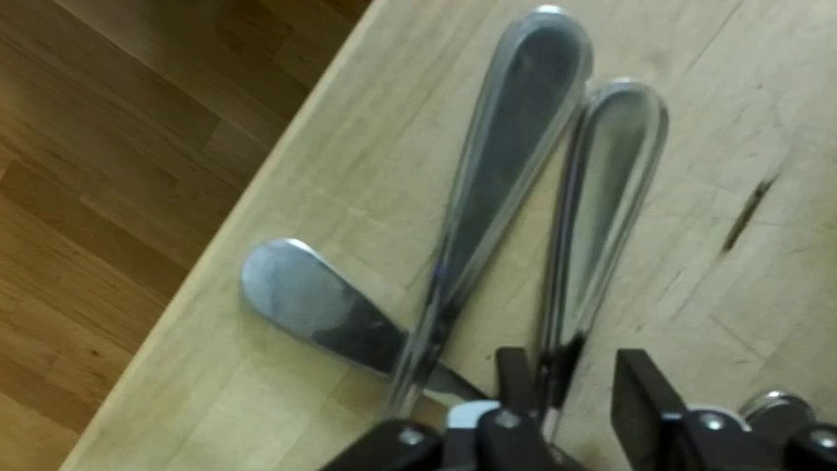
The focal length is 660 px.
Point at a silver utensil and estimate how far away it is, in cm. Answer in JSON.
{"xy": [620, 131], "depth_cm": 16.0}
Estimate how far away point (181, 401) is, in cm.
16.7
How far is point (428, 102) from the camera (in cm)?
15.4
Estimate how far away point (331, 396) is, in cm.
17.1
